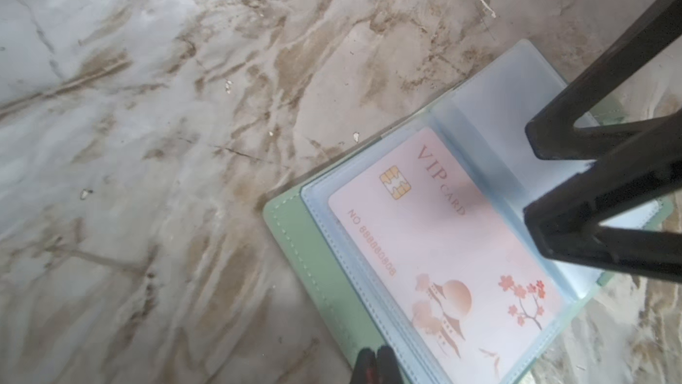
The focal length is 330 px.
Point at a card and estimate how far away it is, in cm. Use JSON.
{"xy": [473, 290], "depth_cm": 12.4}
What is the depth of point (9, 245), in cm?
11.1
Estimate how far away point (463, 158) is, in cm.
14.0
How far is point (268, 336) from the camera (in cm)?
11.6
